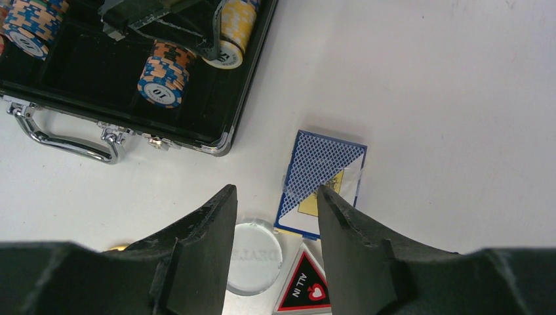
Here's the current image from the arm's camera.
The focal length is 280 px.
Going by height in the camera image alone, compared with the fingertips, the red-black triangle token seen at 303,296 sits lower.
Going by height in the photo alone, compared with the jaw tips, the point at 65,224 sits lower.
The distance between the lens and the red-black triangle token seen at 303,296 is 25 cm.
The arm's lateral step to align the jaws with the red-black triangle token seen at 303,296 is 2 cm to the right.
